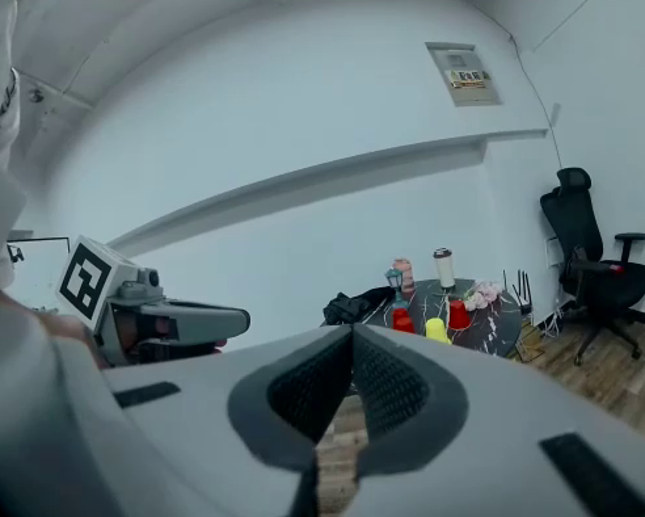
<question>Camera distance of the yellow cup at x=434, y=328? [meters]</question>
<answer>0.48 m.</answer>
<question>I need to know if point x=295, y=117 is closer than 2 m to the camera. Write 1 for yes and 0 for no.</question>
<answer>1</answer>
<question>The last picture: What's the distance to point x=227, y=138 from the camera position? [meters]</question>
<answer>Roughly 0.98 m from the viewpoint.</answer>
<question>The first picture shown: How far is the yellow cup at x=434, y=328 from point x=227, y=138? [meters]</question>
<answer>That's roughly 1.32 m.</answer>
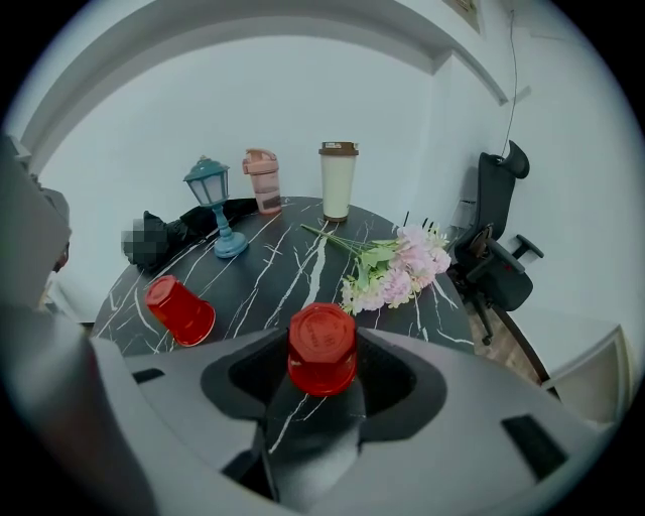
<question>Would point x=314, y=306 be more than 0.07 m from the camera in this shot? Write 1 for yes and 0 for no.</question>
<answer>1</answer>
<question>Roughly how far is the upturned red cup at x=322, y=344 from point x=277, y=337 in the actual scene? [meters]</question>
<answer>About 0.03 m.</answer>
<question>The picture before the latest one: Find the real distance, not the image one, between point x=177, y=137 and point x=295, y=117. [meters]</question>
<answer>They're about 0.81 m apart.</answer>
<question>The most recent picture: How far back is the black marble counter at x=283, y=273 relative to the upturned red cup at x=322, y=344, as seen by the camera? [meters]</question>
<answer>0.15 m more distance.</answer>
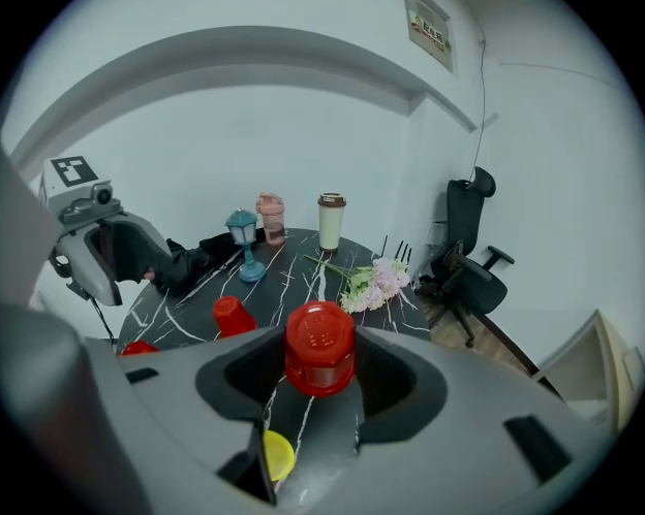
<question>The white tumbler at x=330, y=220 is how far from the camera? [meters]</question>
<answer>It's about 0.47 m away.</answer>
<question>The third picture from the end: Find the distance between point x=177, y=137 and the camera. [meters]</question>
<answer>Its depth is about 1.01 m.</answer>
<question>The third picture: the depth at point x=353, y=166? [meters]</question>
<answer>Somewhere near 0.70 m.</answer>
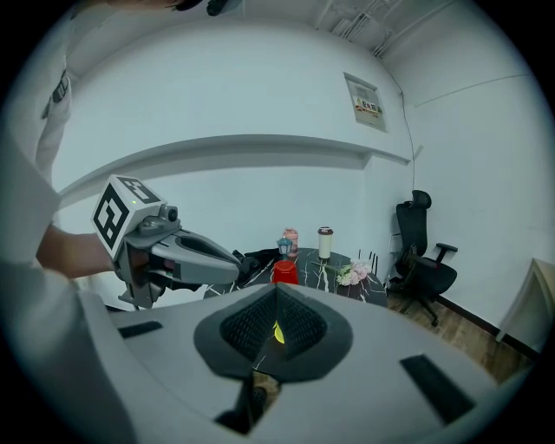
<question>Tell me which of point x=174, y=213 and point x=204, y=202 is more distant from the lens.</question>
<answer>It's point x=204, y=202.</answer>
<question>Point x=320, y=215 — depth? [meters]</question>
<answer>Point x=320, y=215 sits about 1.01 m away.</answer>
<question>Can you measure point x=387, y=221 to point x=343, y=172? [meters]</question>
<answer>I'd say 0.67 m.</answer>
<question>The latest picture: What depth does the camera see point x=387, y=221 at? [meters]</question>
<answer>Depth: 1.06 m.</answer>
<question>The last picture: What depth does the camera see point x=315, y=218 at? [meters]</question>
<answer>That's 1.00 m.</answer>
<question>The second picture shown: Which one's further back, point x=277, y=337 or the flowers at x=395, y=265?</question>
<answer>The farther one is the flowers at x=395, y=265.</answer>
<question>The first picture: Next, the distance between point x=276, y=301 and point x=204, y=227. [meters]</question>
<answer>Looks like 0.68 m.</answer>
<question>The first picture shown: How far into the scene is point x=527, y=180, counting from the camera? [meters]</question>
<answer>Estimated at 0.83 m.</answer>
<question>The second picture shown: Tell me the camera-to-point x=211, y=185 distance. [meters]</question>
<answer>Around 0.20 m.</answer>
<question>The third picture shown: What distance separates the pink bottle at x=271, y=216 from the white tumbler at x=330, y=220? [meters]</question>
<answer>About 0.20 m apart.</answer>
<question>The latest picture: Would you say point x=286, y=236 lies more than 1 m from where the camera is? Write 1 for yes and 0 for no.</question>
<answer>0</answer>
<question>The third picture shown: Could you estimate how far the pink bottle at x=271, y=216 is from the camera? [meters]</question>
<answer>The depth is 0.51 m.</answer>
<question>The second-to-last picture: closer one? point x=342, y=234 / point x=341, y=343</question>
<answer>The nearer one is point x=341, y=343.</answer>
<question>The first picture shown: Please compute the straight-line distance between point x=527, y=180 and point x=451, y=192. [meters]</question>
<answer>roughly 0.59 m</answer>
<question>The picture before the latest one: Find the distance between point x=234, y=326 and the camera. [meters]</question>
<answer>Approximately 0.24 m.</answer>
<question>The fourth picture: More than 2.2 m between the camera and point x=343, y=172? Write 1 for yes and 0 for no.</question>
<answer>0</answer>
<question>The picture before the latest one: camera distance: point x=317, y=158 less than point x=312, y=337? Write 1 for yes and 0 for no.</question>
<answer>0</answer>
